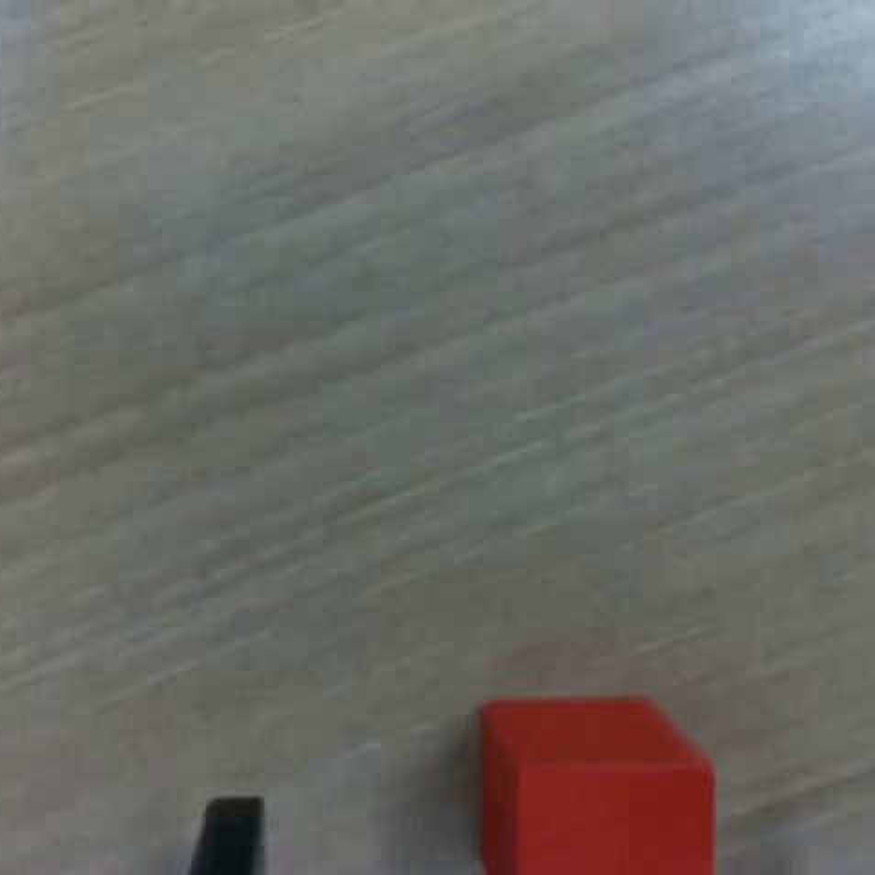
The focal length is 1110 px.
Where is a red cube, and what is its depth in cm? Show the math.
Position in the image: (600, 788)
Edge pixels: (483, 786), (713, 786)
Size in the image = 713 − 483 = 230 px
True size ≈ 3.2 cm
Depth = focal length × true size ÷ size in the image = 1110 × 3.2 ÷ 230 = 15.4 cm
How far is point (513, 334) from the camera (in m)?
0.161
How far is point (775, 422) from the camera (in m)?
0.164
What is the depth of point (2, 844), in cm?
16.3
